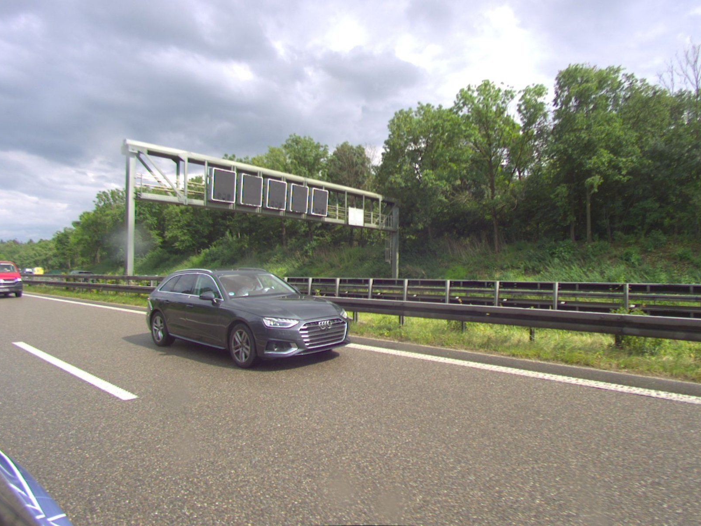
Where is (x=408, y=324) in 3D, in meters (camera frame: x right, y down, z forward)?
(1.21, 1.25, 9.14)

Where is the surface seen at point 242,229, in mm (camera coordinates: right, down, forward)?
(-14474, -4483, 59693)

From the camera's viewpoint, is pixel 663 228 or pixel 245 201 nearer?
pixel 245 201

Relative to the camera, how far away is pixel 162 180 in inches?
942

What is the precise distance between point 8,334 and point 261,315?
706 cm

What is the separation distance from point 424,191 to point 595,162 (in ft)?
47.4

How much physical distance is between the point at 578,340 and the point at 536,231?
1361 inches

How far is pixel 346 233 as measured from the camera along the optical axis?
50.4 meters

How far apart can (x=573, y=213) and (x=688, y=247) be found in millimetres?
8418

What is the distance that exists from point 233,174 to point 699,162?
2987 cm

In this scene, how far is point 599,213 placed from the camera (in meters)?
33.3

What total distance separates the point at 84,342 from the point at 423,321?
7043mm

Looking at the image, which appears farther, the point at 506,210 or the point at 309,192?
the point at 506,210

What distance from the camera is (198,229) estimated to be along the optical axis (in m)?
72.9

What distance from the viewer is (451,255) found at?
1555 inches

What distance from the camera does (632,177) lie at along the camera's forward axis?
29.7 metres

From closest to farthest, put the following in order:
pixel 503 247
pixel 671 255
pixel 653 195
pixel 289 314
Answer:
1. pixel 289 314
2. pixel 671 255
3. pixel 653 195
4. pixel 503 247

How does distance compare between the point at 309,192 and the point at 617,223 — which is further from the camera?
the point at 617,223

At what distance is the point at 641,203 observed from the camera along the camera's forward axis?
3466cm

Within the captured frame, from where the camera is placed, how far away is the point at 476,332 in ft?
27.1

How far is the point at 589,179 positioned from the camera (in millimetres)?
29766

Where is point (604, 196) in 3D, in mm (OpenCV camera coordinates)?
(21110, -5355, 35405)

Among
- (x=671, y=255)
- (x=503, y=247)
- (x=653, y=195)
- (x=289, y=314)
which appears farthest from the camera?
(x=503, y=247)
